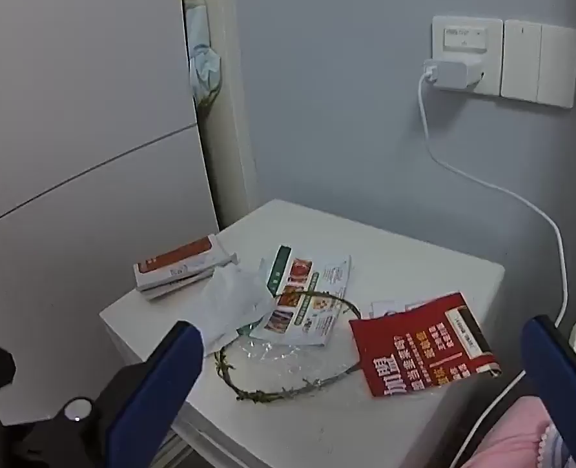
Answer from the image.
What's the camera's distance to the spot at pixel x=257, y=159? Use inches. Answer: around 27.5 in
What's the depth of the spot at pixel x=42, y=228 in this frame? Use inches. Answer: around 19.0 in
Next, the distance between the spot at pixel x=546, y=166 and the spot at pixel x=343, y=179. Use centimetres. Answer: around 29.9 cm
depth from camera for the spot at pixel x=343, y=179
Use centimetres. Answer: around 59.0 cm
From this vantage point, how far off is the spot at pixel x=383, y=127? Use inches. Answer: around 19.7 in
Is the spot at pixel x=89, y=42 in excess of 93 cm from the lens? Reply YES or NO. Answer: NO
